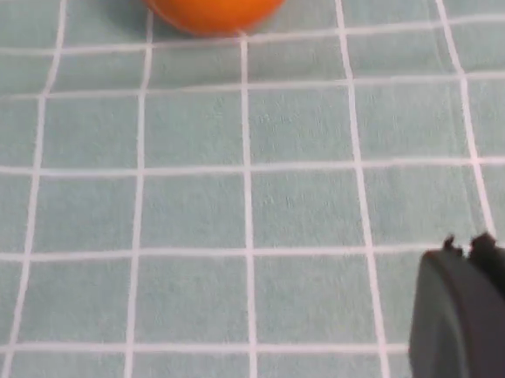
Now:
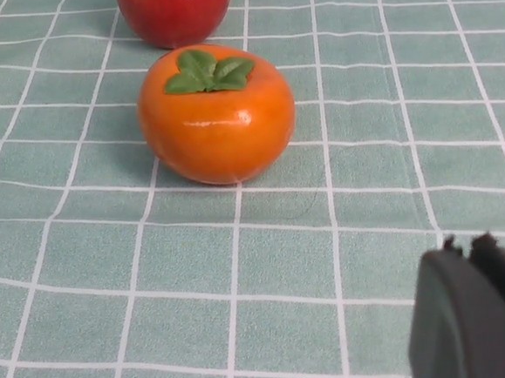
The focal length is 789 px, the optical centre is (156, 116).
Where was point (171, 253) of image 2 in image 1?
[177, 122]
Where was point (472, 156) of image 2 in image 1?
out of view
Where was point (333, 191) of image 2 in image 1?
[346, 33]
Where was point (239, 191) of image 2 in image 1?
[244, 41]
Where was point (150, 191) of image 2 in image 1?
[147, 48]
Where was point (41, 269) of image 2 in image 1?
[42, 152]
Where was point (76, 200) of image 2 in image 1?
[69, 67]
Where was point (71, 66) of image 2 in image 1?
out of view
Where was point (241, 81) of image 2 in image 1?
out of view
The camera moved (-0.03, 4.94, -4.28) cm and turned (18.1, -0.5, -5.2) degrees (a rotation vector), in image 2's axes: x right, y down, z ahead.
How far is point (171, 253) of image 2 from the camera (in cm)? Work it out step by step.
Same point in image 1: (177, 122)
Lens distortion: small
Without the rotation = (177, 122) rotated by (-18.1, 0.5, 5.2) degrees = (173, 383)
Parallax in y = 383 − 253 = 130 px
Pixels from centre = 383 − 116 = 267 px
Depth = (focal length × move down − pixels from centre × move ahead) / parallax = (789 × 4.94 − 267 × (-4.28)) / 130 = (3897.66 − (-1142.76)) / 130 = 5040.42 / 130 = 38.8 cm
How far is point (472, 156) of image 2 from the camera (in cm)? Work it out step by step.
Same point in image 1: out of view, so can't triangulate
Depth by eye ≈ 43.6 cm
